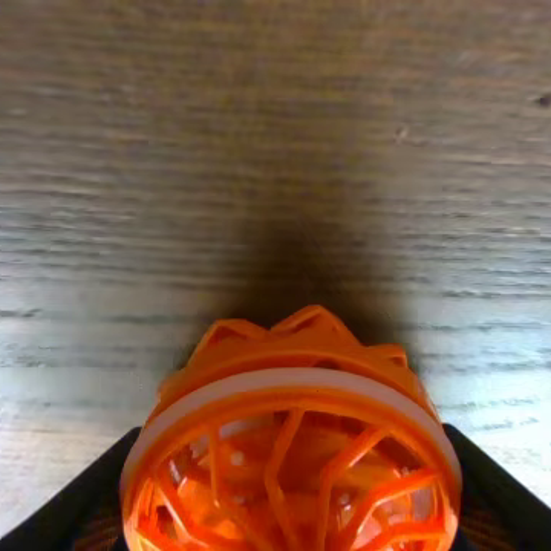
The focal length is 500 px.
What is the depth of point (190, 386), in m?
0.078
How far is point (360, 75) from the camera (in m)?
0.075
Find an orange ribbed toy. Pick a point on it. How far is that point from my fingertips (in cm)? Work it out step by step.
Where the fingertips would meet: pixel (293, 452), depth ≈ 9.5 cm
Orange ribbed toy: pixel (293, 458), depth ≈ 7.5 cm
Ahead = object depth − fingertip depth = 7.5 − 9.5 = -2.0 cm
Right of the fingertips ≈ 0.0 cm
Down from the fingertips ≈ -0.6 cm
Total distance = √(ahead² + right² + down²) = √((-2.0)² + 0.0² + (-0.6)²) = 2.1 cm
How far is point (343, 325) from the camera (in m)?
0.088
